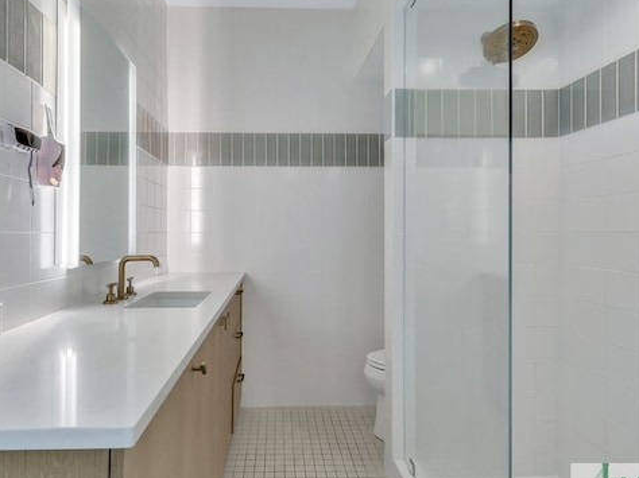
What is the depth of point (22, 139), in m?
1.144
